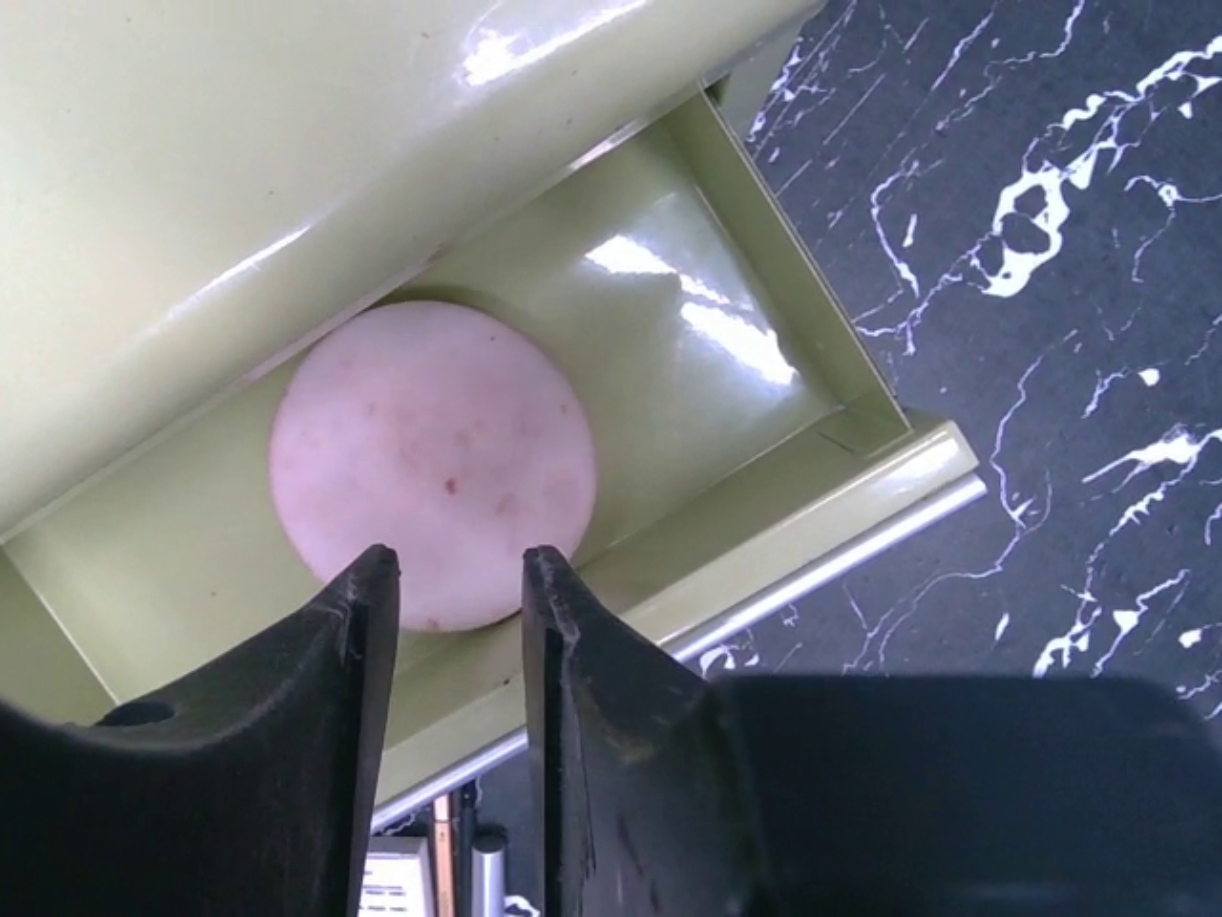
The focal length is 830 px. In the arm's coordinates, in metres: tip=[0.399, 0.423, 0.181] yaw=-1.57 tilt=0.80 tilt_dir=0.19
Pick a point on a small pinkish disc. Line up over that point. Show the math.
Small pinkish disc: pixel (432, 438)
Going straight down, the gripper lands at: (513, 512)
Error right in the picture ~ -0.020 m
Error up in the picture ~ 0.019 m
Picture right, in the arm's axes = (cos(yaw), sin(yaw)) = (cos(-1.57), sin(-1.57)) = (0.001, -1.000)
Picture up, in the arm's axes = (-sin(yaw), cos(yaw)) = (1.000, 0.001)
Move = error right * picture right + error up * picture up = -0.020 * (0.001, -1.000) + 0.019 * (1.000, 0.001) = (0.019, 0.020) m
Target = tip + move = (0.399, 0.423) + (0.019, 0.020) = (0.418, 0.443) m
Distance to move = sqrt(0.019**2 + 0.020**2) = 0.028 m
Already lined up (within 0.02 m)? 0.028 >= 0.02, so no
